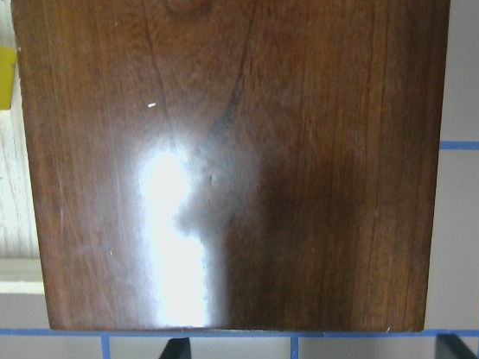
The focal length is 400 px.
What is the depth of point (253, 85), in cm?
24.3
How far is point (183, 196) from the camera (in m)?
0.26
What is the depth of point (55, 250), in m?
0.26
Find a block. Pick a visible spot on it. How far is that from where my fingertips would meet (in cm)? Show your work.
Where the fingertips would meet: at (310, 344), depth ≈ 16.0 cm
Block: at (6, 75), depth ≈ 32.0 cm
Forward = object depth − fingertip depth = 32.0 − 16.0 = 16.0 cm
Right of the fingertips ≈ -23.1 cm
Down from the fingertips ≈ -15.8 cm
Distance = √(forward² + right² + down²) = √(16.0² + (-23.1)² + (-15.8)²) = 32.2 cm
